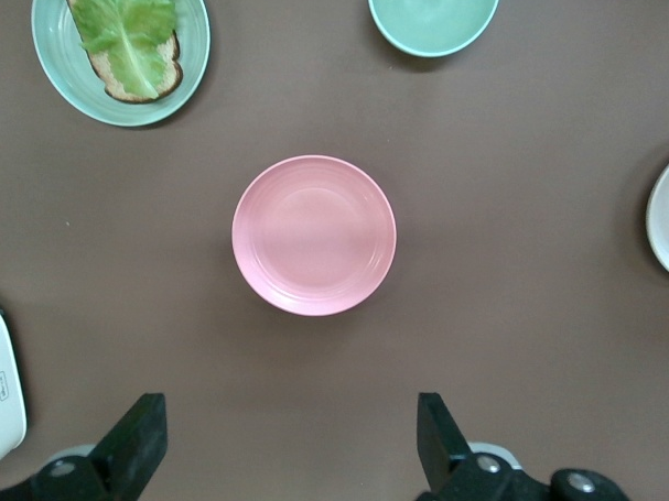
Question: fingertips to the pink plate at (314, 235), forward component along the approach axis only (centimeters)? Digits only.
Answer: 37.7

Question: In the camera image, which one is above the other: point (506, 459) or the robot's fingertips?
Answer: the robot's fingertips

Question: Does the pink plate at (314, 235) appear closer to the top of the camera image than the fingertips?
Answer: yes

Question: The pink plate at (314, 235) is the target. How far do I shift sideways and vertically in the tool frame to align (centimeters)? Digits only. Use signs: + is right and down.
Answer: (0.3, -3.7)

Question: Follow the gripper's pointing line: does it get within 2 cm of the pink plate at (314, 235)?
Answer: no

